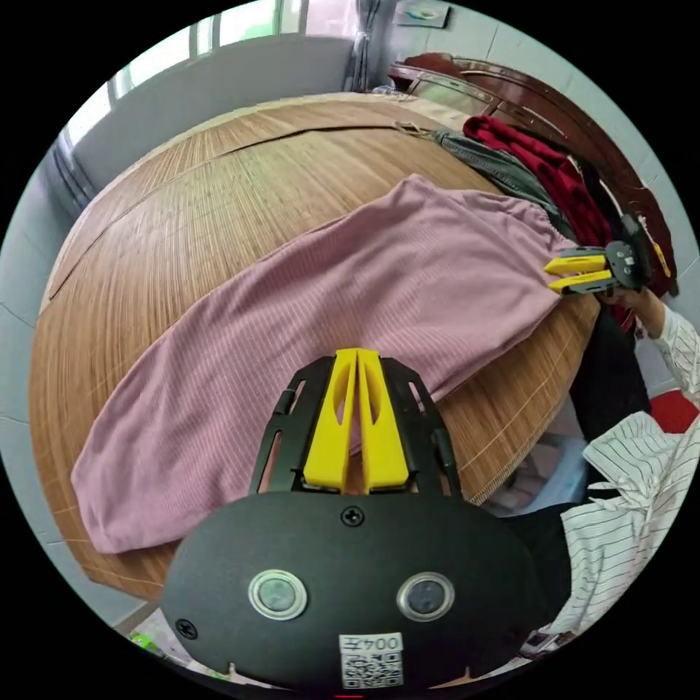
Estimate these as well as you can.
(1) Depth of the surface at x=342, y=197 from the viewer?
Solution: 264mm.
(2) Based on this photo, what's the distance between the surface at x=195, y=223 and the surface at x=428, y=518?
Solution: 414mm.
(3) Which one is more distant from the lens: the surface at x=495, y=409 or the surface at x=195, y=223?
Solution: The surface at x=195, y=223.
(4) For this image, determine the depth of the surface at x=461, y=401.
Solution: 186mm.
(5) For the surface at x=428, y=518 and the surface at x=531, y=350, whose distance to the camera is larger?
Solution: The surface at x=531, y=350.
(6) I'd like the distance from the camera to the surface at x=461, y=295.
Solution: 206mm.
